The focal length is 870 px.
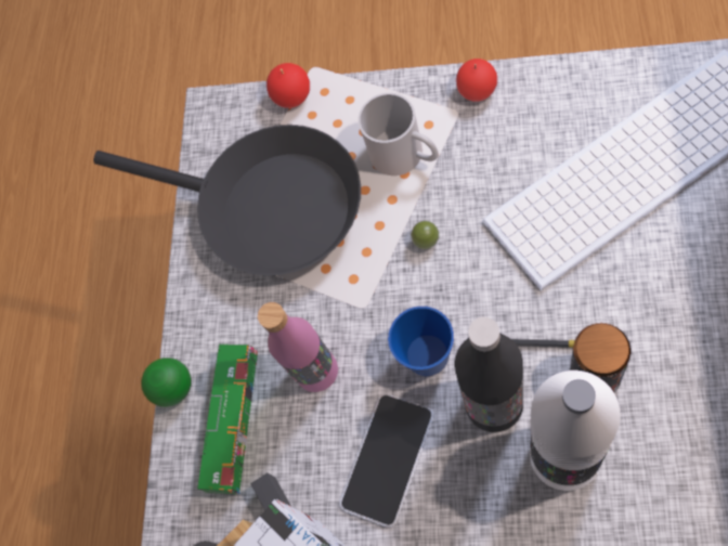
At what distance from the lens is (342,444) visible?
44.59 inches

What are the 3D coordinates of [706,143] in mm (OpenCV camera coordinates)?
(472, -178, 1184)

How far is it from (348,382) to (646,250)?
439 millimetres

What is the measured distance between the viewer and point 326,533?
1031mm

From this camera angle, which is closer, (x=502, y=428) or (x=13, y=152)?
(x=502, y=428)

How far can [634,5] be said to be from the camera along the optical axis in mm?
2245

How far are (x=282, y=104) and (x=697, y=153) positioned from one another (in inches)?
23.70

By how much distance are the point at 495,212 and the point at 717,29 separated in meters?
1.319

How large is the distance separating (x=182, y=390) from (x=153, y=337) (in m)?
1.012

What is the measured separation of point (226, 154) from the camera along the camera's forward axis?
4.206 ft

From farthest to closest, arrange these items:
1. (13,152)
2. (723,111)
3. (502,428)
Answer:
(13,152), (723,111), (502,428)

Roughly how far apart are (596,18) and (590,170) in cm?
120.6

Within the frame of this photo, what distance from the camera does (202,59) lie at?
242.1cm

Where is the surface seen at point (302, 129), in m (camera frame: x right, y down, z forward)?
(-0.090, -0.211, 1.275)

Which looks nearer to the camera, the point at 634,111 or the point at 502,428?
the point at 502,428

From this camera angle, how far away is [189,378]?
116.4 cm

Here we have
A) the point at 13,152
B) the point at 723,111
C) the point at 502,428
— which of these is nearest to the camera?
the point at 502,428

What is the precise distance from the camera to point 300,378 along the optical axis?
1102 millimetres

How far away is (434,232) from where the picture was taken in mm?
1187

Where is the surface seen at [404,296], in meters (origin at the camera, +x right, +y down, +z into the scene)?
(0.056, 0.032, 1.195)

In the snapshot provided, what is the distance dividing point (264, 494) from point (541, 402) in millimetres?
404

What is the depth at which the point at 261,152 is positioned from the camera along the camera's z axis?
1.302 m
